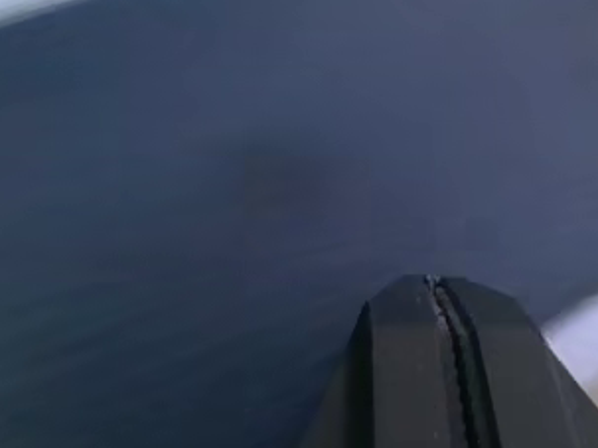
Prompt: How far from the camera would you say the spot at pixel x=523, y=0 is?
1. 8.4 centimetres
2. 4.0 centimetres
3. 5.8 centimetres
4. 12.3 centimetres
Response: 4. 12.3 centimetres

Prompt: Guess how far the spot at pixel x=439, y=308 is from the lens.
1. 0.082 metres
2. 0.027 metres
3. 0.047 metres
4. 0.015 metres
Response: 1. 0.082 metres

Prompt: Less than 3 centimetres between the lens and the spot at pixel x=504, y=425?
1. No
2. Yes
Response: 1. No

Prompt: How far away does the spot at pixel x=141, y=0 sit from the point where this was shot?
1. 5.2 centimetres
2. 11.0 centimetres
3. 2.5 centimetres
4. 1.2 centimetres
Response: 2. 11.0 centimetres

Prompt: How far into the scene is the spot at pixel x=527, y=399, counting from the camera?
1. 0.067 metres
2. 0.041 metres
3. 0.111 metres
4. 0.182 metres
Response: 1. 0.067 metres

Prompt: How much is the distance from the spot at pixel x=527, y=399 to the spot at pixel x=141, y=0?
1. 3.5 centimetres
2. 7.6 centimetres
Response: 2. 7.6 centimetres

